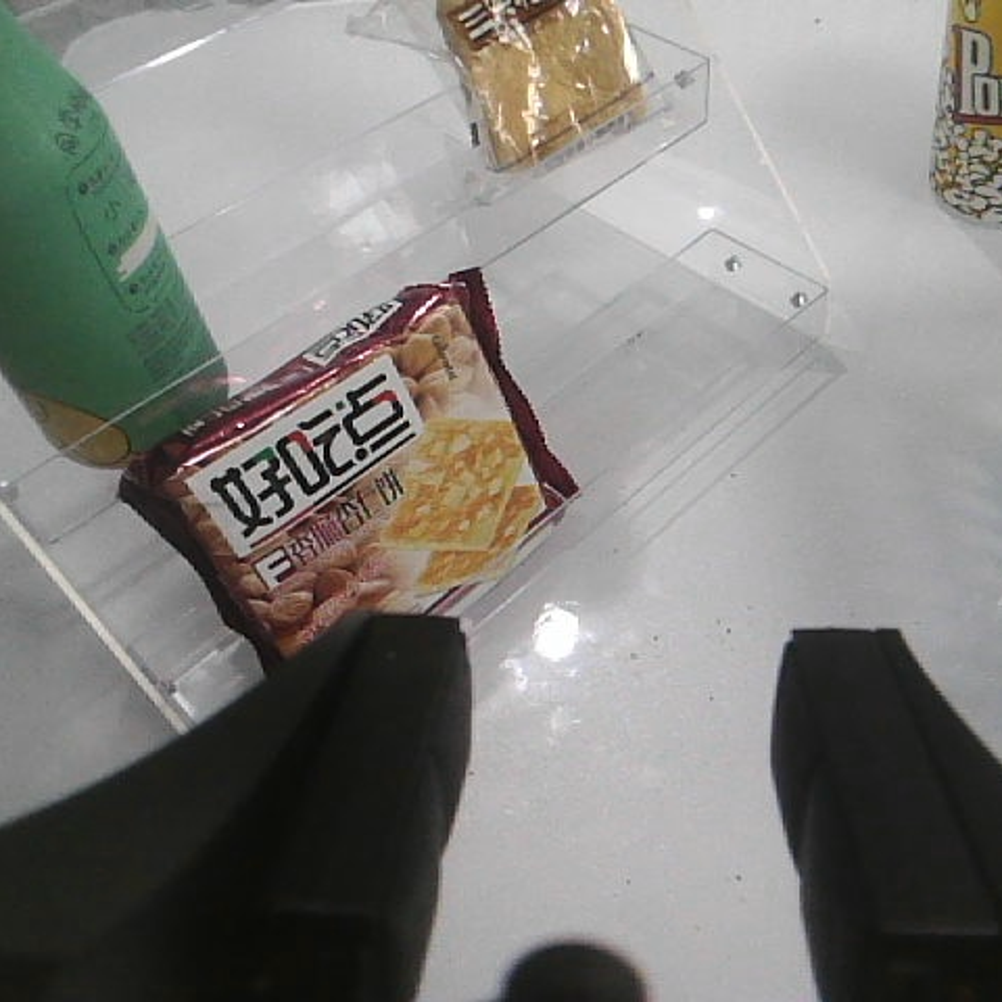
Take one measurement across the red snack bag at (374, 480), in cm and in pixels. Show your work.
Real size ≈ 13.7 cm
Edges: (208, 588), (516, 388)
Size in pixels = √((516 - 208)² + (588 - 388)²) = 367 px
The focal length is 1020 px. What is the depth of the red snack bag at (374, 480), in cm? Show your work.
Distance from the camera = focal length · real size / size in pixels = 1020 · 13.7 / 367 = 38.1 cm
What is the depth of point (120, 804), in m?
0.076
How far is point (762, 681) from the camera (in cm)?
40.9
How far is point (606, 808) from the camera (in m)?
0.380
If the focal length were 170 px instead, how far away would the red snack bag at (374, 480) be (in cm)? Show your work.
Distance from the camera = focal length · real size / size in pixels = 170 · 13.7 / 367 = 6.3 cm
